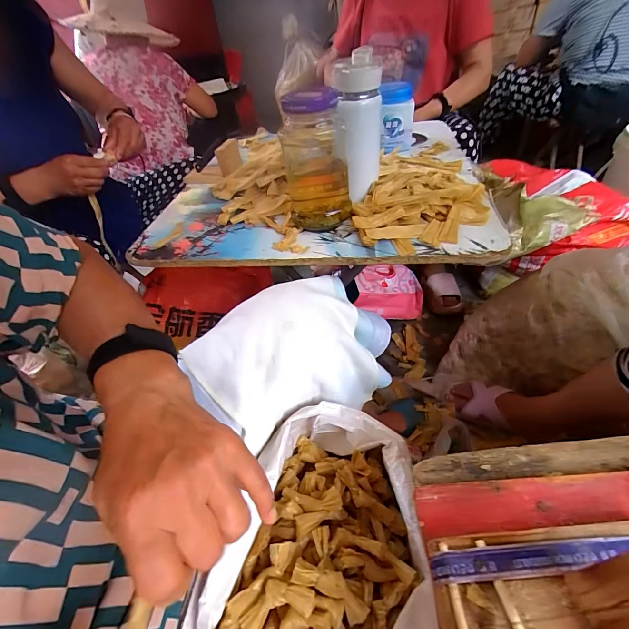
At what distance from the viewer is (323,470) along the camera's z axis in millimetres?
419

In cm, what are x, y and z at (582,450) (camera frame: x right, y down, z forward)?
(24.3, 12.4, 29.3)

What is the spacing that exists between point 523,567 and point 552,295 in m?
0.63

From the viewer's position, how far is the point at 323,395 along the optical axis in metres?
0.46

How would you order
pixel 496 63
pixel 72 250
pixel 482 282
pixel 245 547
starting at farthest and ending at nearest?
pixel 496 63
pixel 482 282
pixel 245 547
pixel 72 250

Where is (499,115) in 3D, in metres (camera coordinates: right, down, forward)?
(0.945, -1.015, 1.649)

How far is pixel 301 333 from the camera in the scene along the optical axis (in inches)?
16.01

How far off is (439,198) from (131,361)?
452 mm

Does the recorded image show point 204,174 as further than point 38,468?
Yes

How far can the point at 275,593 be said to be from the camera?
12.38 inches

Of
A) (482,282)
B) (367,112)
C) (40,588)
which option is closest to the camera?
(40,588)

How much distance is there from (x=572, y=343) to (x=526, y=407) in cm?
16.3

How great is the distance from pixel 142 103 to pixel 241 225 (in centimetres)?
100.5

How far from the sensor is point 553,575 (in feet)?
0.70

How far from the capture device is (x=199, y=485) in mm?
191

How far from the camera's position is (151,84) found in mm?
1154

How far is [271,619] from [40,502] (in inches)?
10.02

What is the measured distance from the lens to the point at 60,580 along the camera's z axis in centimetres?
22.6

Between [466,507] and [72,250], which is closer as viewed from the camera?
[466,507]

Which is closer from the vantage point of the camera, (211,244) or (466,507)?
(466,507)

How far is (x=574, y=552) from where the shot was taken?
22.0cm

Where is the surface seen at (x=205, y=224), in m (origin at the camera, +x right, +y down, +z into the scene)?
(-0.188, -0.155, 0.557)

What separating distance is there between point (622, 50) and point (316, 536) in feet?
6.05
